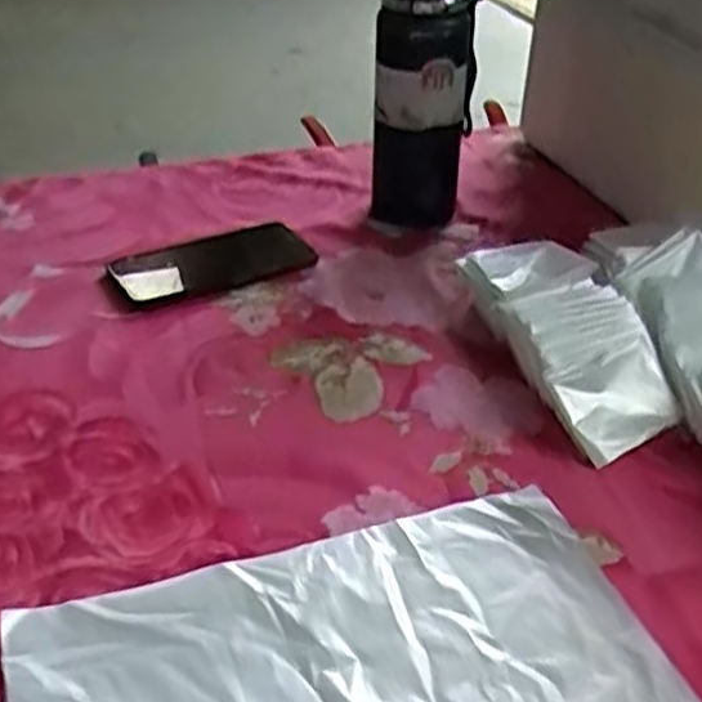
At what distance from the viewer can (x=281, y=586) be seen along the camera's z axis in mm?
488

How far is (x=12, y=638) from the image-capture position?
17.82 inches

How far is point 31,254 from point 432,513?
15.11 inches

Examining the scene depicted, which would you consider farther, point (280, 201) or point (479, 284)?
point (280, 201)

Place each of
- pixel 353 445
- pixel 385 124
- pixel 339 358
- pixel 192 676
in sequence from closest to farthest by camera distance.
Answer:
pixel 192 676 → pixel 353 445 → pixel 339 358 → pixel 385 124

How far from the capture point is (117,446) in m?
0.57

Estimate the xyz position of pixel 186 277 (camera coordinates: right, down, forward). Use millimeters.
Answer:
(-141, -63, 787)

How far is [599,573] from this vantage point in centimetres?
50.1

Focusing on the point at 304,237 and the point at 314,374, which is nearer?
the point at 314,374

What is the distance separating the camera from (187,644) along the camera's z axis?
18.00 inches

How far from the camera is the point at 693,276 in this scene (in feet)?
2.17

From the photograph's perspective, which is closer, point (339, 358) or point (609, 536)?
point (609, 536)

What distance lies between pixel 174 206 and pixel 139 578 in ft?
1.32

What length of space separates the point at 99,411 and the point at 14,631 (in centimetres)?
17.2

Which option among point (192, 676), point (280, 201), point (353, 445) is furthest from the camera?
point (280, 201)

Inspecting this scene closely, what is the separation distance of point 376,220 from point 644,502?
0.35 meters

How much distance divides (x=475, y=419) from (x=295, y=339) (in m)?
0.15

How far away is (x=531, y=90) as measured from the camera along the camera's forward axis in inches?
37.65

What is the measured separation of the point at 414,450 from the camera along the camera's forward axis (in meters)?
0.58

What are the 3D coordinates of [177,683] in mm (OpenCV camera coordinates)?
(-83, 160, 442)

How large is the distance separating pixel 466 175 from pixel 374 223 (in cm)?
13.0

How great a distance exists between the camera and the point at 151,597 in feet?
1.59

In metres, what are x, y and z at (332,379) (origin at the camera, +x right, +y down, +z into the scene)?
(-0.012, 0.019, 0.631)
